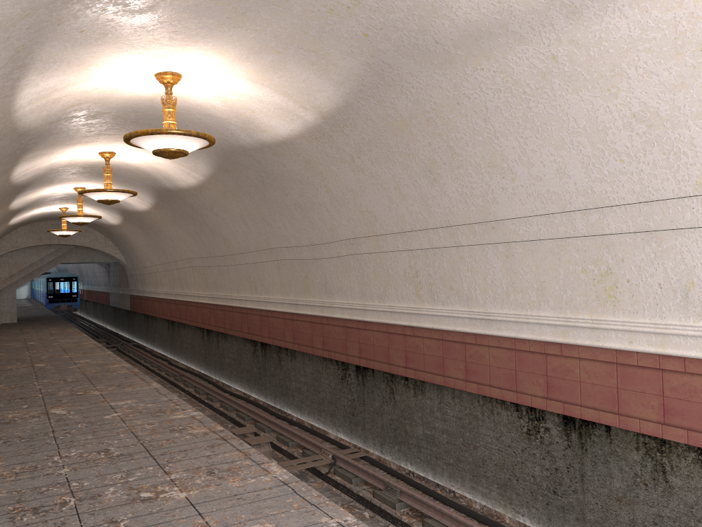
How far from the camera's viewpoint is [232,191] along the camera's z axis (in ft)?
36.7

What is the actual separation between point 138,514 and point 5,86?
380 cm

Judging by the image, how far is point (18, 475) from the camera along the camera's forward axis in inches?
213

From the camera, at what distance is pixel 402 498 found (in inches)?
275

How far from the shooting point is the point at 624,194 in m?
4.86

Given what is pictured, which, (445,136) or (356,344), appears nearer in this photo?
(445,136)

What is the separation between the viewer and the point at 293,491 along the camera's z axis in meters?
4.78

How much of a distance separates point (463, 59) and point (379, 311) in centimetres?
417

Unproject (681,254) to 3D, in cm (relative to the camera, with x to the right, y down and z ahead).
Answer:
(251, -7, 462)

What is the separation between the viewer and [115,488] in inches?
196

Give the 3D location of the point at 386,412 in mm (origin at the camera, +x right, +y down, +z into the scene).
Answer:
(501, 2114, 8621)

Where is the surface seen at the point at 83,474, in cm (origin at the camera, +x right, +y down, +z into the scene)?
(-237, 186, 537)

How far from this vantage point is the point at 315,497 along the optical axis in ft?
15.3

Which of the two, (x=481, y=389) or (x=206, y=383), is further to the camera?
(x=206, y=383)

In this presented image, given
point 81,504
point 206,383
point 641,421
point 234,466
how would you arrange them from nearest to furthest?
point 81,504 < point 641,421 < point 234,466 < point 206,383

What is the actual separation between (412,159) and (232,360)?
9.17 meters

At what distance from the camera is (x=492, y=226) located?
6266 millimetres

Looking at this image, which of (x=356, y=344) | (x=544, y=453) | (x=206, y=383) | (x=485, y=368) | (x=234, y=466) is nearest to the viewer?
(x=234, y=466)

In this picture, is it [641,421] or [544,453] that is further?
[544,453]

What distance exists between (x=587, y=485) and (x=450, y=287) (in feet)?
8.29

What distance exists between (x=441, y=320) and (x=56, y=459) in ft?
14.2

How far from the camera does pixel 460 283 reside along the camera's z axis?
22.8 ft

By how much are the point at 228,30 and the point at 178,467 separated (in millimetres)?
4046
